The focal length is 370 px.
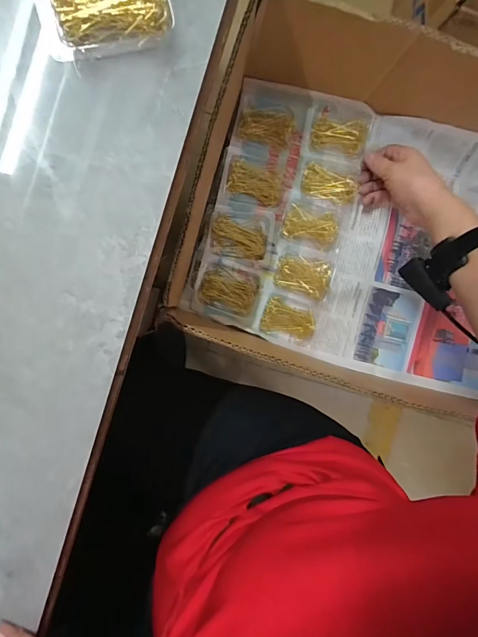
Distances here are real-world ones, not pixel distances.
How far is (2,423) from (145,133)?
234 millimetres

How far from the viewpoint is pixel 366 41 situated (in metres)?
0.388

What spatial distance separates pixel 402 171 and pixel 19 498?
499mm

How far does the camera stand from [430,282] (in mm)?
450

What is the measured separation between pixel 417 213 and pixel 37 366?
422 mm

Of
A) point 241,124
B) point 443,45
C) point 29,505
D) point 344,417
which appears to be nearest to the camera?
point 29,505

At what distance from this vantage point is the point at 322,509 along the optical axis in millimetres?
273

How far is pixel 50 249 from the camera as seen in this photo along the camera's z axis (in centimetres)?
26.9

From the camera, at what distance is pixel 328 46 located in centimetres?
40.4

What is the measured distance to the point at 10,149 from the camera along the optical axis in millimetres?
260

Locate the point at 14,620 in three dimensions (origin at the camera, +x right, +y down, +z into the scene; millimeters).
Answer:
(-166, 224, 278)

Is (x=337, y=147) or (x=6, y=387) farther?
(x=337, y=147)

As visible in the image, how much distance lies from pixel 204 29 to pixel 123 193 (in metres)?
0.131

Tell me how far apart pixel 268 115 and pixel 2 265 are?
39.0cm

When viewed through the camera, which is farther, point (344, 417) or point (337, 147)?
point (344, 417)

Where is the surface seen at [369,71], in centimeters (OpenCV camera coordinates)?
(15.2, -28.6, 43.4)

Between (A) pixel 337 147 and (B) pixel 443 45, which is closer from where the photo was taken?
(B) pixel 443 45

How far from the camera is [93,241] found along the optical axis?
0.889 feet

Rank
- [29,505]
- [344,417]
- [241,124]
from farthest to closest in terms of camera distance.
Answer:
[344,417]
[241,124]
[29,505]

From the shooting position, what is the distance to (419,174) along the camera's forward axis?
17.06 inches

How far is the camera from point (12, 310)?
0.876 feet

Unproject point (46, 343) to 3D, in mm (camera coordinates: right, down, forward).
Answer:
(-138, 18, 268)

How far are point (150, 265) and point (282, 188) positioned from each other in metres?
0.294
